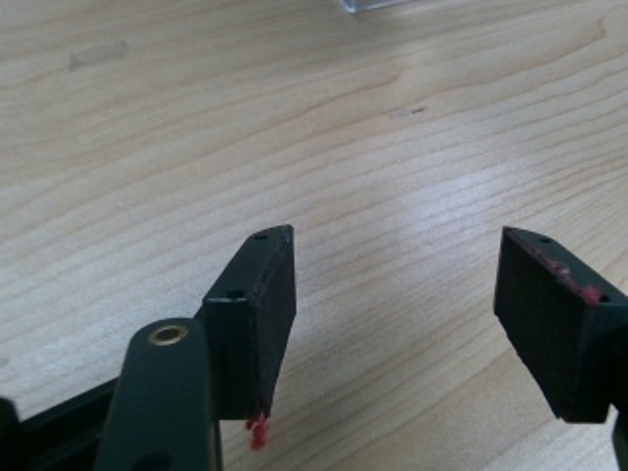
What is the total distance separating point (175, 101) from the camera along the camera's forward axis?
0.556 feet

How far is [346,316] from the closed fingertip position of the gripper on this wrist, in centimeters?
2.8

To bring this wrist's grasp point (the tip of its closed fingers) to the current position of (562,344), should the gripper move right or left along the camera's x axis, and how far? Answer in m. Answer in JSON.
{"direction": "right", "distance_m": 0.024}

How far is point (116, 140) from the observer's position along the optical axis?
0.520ft

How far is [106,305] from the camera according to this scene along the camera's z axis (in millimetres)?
128

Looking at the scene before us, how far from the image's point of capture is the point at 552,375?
75mm

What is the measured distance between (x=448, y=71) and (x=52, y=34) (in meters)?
0.168

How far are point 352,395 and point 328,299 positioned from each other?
0.096 ft

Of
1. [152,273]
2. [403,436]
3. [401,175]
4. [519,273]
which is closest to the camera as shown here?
[519,273]

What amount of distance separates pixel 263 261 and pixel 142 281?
65mm

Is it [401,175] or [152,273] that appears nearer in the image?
[152,273]

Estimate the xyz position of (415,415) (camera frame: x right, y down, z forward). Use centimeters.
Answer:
(2.8, 5.0, 11.5)

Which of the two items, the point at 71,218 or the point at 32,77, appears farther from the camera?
the point at 32,77

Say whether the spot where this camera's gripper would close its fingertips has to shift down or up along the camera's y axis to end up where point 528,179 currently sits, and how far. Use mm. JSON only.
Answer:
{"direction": "up", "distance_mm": 28}

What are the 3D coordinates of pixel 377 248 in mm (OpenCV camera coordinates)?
(22, 4, 141)

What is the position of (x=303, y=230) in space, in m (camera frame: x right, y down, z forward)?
(-0.003, -0.002, 0.143)

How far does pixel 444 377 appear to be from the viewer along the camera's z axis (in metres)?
0.120

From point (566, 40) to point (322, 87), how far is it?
13.6 cm

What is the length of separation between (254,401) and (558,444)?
9.2 cm

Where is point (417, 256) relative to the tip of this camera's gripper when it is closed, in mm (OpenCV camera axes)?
(14, 1, 29)

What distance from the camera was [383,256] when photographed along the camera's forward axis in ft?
0.457

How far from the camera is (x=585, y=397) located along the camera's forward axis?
6.9 cm

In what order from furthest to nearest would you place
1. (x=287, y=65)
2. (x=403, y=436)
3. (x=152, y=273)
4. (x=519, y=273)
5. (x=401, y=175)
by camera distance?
(x=287, y=65) → (x=401, y=175) → (x=152, y=273) → (x=403, y=436) → (x=519, y=273)

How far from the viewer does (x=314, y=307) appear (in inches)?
5.11

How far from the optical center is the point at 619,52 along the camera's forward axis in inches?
8.05

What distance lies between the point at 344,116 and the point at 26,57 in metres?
0.126

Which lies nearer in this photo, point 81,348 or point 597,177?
point 81,348
